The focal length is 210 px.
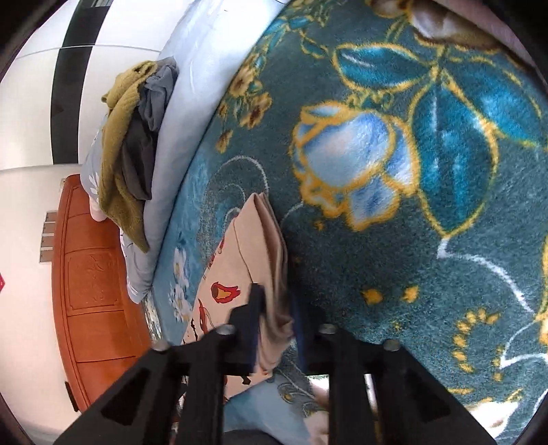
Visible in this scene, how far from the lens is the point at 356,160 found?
0.094m

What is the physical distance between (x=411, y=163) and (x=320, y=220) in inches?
2.26

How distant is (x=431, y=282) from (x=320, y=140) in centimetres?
9.3

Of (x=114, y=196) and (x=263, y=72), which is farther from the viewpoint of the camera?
(x=114, y=196)

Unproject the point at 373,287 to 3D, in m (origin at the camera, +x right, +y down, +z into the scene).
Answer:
(0.047, 0.024, 0.089)

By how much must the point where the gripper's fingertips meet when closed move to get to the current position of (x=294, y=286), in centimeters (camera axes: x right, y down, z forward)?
(1.2, -0.5, 0.1)

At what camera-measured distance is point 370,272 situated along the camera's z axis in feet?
0.297

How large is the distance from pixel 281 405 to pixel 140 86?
43.0cm

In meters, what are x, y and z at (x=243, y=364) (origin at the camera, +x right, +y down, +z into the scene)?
(-0.011, 0.047, 0.066)

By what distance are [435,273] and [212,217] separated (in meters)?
0.202

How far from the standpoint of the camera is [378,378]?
0.189 ft

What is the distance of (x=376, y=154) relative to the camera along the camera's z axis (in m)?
0.085

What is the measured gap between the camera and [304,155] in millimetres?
120

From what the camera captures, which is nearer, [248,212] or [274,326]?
[274,326]

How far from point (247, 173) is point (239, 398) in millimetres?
260

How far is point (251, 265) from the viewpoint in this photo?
13.9cm

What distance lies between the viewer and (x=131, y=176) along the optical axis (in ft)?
0.947

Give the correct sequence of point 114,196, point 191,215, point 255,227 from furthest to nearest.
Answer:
1. point 114,196
2. point 191,215
3. point 255,227

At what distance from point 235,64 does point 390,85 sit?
168 millimetres

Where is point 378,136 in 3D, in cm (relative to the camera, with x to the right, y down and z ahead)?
(5.0, -4.7, 8.3)

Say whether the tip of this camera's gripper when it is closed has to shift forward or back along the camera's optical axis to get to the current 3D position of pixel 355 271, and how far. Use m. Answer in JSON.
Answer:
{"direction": "back", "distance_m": 0.032}

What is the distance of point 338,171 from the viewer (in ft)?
0.335

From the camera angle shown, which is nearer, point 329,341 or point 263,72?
point 329,341

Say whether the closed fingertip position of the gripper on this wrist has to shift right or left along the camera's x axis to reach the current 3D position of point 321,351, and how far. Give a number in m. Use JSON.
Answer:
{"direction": "right", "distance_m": 0.017}

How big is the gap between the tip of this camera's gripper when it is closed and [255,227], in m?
0.045

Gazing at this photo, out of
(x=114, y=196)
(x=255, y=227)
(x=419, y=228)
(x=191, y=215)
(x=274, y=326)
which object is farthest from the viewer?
(x=114, y=196)

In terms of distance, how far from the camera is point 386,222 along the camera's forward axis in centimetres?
8.4
